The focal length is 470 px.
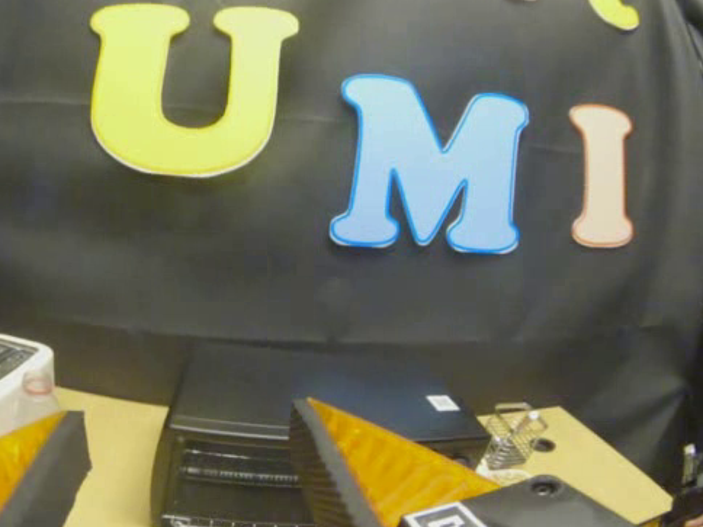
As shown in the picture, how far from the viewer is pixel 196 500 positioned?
461 millimetres

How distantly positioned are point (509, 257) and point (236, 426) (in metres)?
0.591

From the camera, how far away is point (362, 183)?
0.736 m

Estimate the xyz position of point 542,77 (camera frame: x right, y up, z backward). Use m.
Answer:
(0.430, 0.394, -0.839)

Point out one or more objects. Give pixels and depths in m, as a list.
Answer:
- electric oven (262, 430): 0.418 m

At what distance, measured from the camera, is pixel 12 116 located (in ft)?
1.857

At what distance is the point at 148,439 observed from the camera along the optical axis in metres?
0.630

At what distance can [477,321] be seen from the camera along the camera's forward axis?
0.832 meters

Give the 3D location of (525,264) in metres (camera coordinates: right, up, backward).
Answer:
(0.331, -0.012, -0.833)

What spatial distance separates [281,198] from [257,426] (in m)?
0.407

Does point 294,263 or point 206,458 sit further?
point 294,263

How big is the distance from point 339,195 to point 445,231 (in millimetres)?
199

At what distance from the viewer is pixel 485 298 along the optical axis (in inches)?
32.47

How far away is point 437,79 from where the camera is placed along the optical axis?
2.554 feet

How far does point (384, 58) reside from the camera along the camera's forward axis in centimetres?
74.8

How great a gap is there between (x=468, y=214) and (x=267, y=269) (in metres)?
0.360

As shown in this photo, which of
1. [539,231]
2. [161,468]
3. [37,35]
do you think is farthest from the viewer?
[539,231]

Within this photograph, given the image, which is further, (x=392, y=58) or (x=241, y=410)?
(x=392, y=58)
